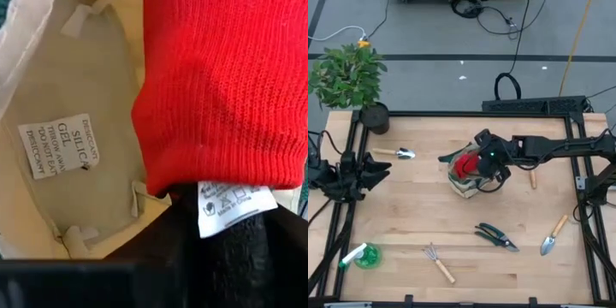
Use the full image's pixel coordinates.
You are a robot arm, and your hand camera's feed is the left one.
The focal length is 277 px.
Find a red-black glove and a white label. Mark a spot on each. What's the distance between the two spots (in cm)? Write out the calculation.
Red-black glove: pixel (228, 86), depth ≈ 7.9 cm
White label: pixel (235, 205), depth ≈ 7.8 cm
Difference in the image plane ≈ 3.4 cm
Depth difference = 7.9 - 7.8 = 0.1 cm
Straight-line distance = √(difference in the image plane² + depth difference²) = √(3.4² + 0.1²) = 3.4 cm
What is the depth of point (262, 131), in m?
0.078
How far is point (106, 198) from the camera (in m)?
0.215
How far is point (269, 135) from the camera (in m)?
0.078
